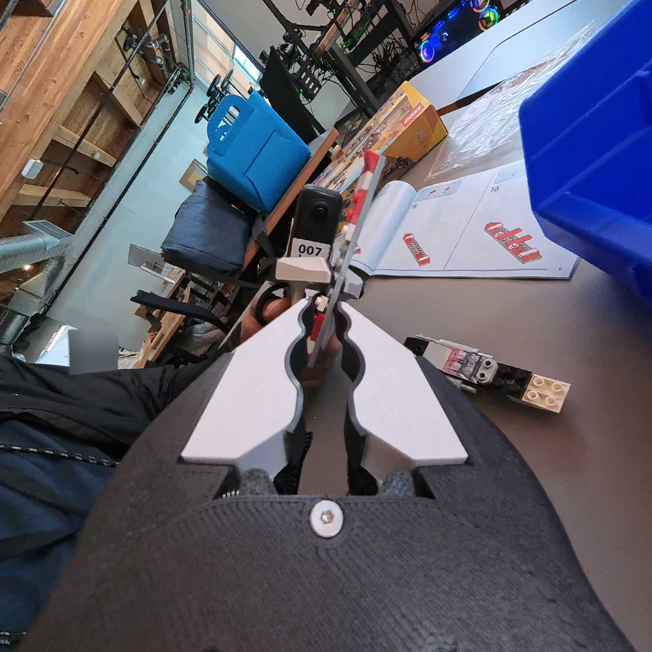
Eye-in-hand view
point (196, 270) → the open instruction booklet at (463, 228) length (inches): 35.8
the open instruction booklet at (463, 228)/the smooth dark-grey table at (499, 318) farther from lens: open instruction booklet
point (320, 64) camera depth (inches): 86.5
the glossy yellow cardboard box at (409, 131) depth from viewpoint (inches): 14.6
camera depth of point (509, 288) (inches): 7.9
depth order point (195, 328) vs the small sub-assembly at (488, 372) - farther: point (195, 328)
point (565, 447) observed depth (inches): 5.4
